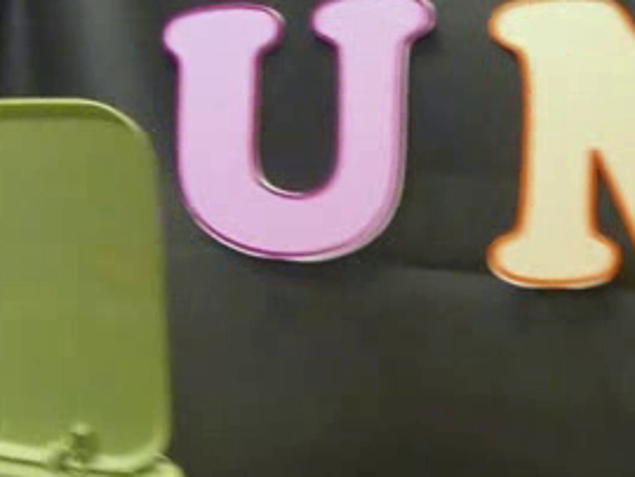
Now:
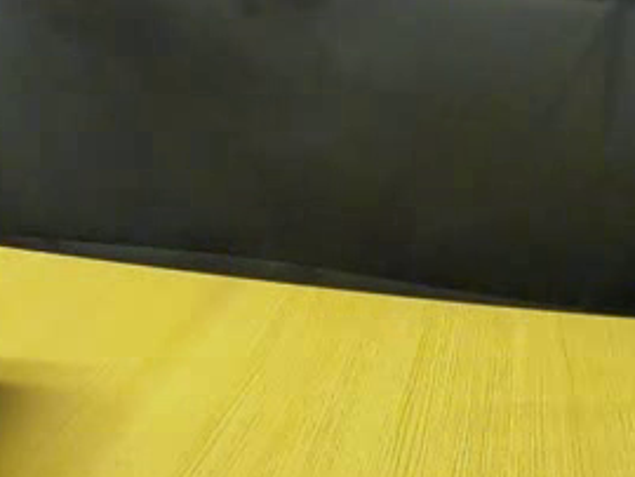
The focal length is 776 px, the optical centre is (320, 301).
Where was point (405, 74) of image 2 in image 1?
out of view
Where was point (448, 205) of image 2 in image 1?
out of view
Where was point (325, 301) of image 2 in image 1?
out of view
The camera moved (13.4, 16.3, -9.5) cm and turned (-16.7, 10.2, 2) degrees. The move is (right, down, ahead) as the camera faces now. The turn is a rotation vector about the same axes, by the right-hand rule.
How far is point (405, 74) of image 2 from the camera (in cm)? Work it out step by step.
Match in image 1: out of view, so can't triangulate
Depth by eye ≈ 72.7 cm
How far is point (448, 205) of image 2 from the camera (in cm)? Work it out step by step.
Match in image 1: out of view, so can't triangulate
Depth by eye ≈ 77.1 cm
